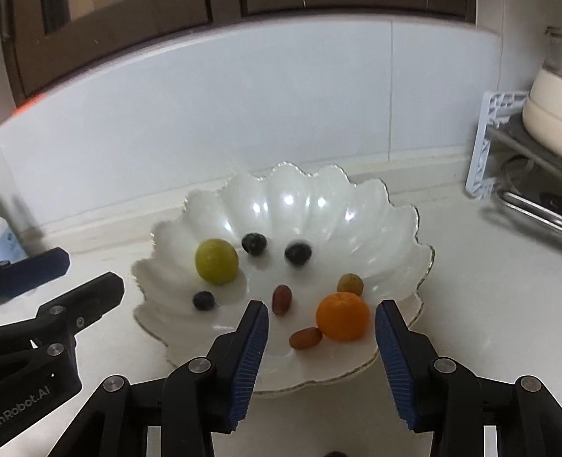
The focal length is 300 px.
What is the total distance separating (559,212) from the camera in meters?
0.286

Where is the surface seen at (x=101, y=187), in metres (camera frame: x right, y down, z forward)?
(-0.265, -0.057, 0.384)

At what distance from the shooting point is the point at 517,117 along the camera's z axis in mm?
290

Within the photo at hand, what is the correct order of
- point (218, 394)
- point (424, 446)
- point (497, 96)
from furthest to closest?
point (497, 96) > point (424, 446) > point (218, 394)

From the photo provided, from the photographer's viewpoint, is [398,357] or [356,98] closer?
[398,357]

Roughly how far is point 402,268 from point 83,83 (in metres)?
0.426

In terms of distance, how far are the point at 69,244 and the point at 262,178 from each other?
34.9 cm

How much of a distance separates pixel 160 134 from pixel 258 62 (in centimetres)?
15.0

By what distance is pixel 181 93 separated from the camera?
0.322 metres

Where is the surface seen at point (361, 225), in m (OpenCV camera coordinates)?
(0.090, -0.003, 0.331)

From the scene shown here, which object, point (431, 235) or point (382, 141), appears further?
point (382, 141)

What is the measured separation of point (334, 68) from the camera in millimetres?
322

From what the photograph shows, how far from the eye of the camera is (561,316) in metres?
0.212

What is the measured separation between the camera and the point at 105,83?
0.973ft

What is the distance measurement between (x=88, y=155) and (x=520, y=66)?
2.142ft

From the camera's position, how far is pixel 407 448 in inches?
6.78

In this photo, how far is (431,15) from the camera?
326mm

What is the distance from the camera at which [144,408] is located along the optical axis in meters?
0.067

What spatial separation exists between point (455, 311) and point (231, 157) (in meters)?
0.322

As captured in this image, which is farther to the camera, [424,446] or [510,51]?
[510,51]

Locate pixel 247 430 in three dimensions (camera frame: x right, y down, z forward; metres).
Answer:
(-0.033, 0.165, 0.208)

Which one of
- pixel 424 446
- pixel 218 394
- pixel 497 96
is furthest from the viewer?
pixel 497 96

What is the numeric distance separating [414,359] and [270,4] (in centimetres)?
41.2
